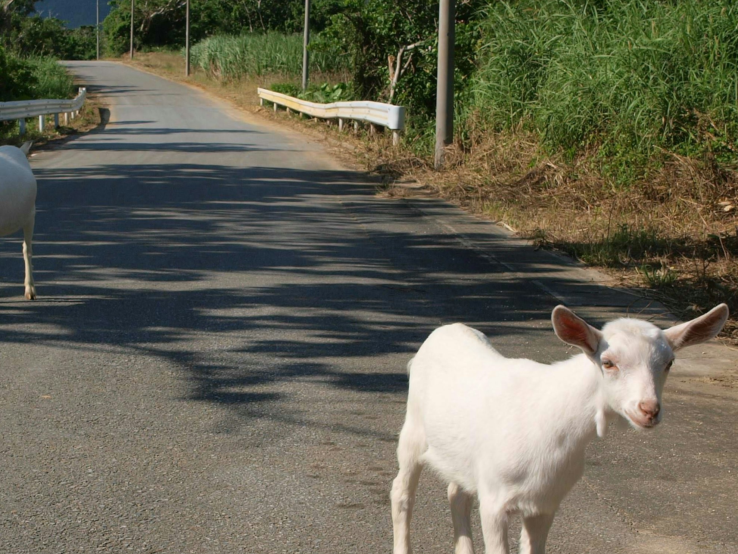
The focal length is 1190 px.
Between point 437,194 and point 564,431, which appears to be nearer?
point 564,431

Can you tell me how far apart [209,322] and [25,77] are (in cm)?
2546

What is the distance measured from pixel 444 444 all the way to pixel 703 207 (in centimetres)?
814

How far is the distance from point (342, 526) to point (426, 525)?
1.10 ft

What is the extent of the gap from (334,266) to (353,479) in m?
4.86

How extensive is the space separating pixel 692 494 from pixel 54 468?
258cm

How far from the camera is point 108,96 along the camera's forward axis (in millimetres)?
44882

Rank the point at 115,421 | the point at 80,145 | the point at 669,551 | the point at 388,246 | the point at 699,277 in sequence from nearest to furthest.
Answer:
the point at 669,551 → the point at 115,421 → the point at 699,277 → the point at 388,246 → the point at 80,145

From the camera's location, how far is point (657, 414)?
118 inches

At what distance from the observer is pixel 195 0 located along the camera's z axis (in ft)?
250

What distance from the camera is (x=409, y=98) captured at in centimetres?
2478

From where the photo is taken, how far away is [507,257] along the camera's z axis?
10265mm

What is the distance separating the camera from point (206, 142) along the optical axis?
2389 centimetres

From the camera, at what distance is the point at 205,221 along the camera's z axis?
12.0 m

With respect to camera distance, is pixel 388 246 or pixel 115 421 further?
pixel 388 246

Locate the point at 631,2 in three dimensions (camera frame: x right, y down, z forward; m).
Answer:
(3.05, -3.20, 14.47)

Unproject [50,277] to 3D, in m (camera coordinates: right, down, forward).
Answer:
(-2.40, 0.00, 8.81)

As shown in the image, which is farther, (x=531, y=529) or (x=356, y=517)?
(x=356, y=517)

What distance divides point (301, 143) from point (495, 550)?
21.2 meters

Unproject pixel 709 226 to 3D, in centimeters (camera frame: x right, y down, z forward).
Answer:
(294, -43, 1066)

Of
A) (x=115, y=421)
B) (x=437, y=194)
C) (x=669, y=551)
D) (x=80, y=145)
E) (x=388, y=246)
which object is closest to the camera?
(x=669, y=551)

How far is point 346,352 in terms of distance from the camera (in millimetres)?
6824

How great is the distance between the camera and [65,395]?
18.9ft
